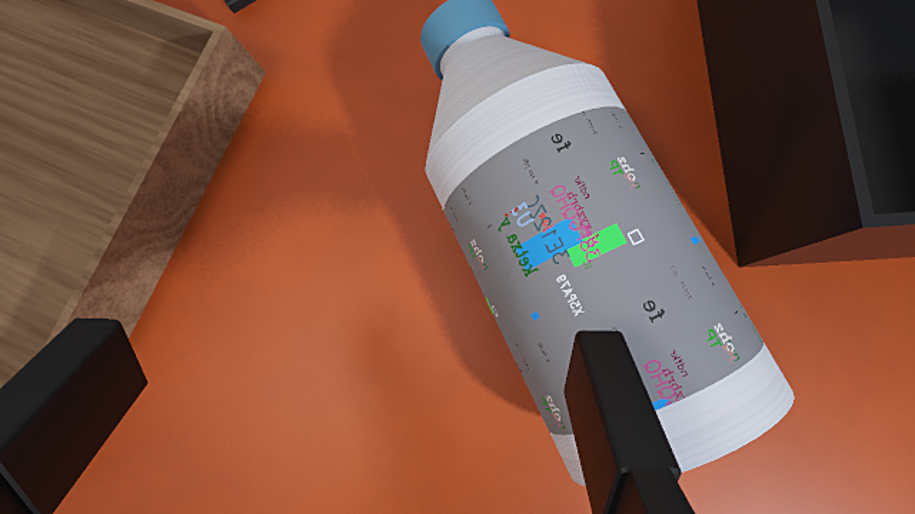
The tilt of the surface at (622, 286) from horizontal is 2 degrees.
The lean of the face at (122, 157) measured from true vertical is 90 degrees.
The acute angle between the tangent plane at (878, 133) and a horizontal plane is 0 degrees.
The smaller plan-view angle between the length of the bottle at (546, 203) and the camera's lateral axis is 65 degrees.
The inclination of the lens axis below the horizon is 78 degrees.
